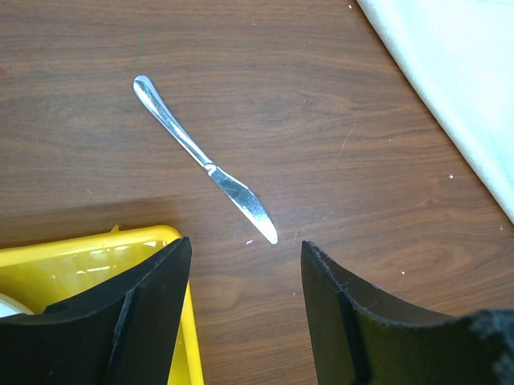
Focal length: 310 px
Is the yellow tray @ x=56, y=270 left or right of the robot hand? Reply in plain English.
For alignment with the yellow tray @ x=56, y=270, the direction of travel is left.
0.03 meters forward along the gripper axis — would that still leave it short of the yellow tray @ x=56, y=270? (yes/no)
Yes.
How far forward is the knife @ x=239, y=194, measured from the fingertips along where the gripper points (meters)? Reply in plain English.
Counting only the direction the gripper points, the knife @ x=239, y=194 is ahead of the jaw tips by 0.149 meters.
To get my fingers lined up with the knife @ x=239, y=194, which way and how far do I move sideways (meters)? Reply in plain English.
Seen from the wrist camera, the knife @ x=239, y=194 is offset from the fingertips by 0.015 meters left.
